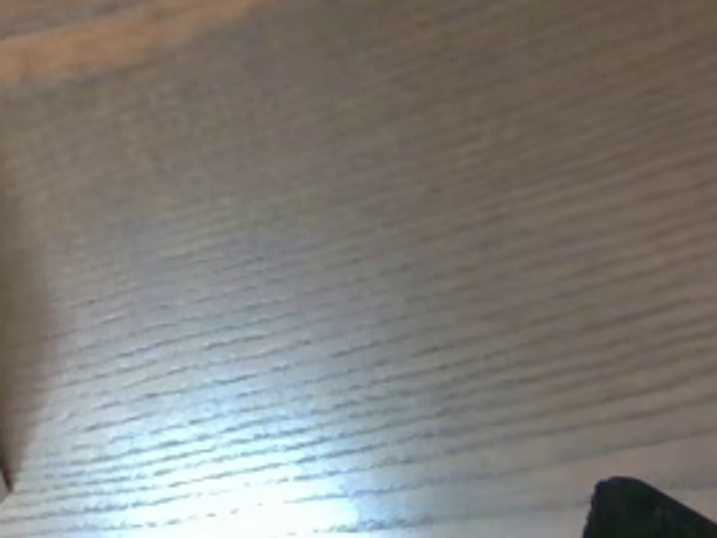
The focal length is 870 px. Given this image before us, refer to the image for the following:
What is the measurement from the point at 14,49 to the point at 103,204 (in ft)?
0.19

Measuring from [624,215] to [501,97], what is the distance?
4.9 centimetres

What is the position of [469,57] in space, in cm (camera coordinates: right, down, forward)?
(3.1, -6.1, 26.1)

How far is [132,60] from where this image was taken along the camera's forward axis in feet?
0.85

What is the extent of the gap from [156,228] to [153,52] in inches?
2.18

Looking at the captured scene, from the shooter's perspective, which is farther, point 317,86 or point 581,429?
point 581,429

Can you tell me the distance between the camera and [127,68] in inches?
10.24

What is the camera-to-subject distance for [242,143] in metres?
0.27

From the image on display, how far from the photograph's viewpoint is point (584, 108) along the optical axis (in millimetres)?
264

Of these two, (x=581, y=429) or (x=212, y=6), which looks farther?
(x=581, y=429)

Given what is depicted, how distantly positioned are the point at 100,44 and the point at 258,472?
146 mm

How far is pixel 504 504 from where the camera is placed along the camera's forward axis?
0.941ft

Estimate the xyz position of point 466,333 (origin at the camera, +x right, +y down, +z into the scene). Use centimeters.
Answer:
(3.1, 1.9, 27.6)

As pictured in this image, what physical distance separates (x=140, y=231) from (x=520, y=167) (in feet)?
0.38

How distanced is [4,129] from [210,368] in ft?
0.34

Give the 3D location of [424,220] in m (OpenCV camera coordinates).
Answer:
(0.018, -0.015, 0.270)

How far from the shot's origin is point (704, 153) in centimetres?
26.7

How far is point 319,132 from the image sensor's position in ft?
0.87

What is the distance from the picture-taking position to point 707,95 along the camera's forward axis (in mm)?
264

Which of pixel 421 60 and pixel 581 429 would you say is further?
pixel 581 429

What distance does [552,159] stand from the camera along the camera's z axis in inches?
10.51
